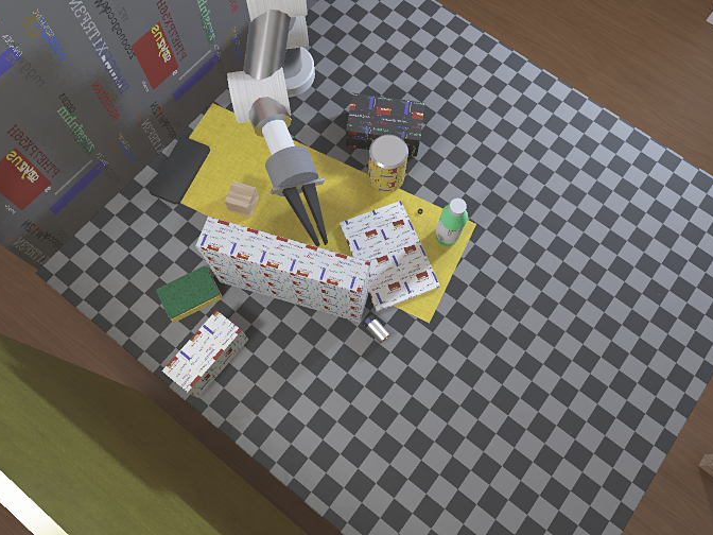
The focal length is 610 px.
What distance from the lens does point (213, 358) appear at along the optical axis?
3.448ft

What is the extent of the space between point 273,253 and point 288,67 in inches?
18.55

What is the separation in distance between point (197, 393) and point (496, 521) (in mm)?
564

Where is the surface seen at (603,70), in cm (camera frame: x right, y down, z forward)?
(102.2, -81.5, 247.7)

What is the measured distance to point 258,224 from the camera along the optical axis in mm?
1215

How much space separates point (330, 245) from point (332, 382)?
269mm

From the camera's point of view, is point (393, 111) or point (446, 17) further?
point (446, 17)

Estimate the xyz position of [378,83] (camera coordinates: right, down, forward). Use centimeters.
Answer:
(4.8, -40.3, 132.8)

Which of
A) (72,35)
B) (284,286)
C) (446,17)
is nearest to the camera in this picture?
(284,286)

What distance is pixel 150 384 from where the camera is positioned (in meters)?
2.05

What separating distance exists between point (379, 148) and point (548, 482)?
2.225 ft

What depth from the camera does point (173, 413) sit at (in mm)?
2017

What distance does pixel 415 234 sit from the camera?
1.20 meters

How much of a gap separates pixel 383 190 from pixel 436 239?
0.15 m

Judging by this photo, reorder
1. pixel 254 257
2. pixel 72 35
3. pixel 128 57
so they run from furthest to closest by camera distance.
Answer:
pixel 128 57 > pixel 72 35 > pixel 254 257

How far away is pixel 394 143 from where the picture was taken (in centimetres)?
115.2

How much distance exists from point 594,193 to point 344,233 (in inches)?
20.75

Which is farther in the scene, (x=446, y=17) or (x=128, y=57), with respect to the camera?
(x=446, y=17)

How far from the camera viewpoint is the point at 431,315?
115.4cm

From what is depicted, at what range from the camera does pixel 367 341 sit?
1138 millimetres

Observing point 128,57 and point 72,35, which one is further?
point 128,57

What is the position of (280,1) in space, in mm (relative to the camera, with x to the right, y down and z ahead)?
(-128, -451, 1035)

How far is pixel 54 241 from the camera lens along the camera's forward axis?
4.792 ft
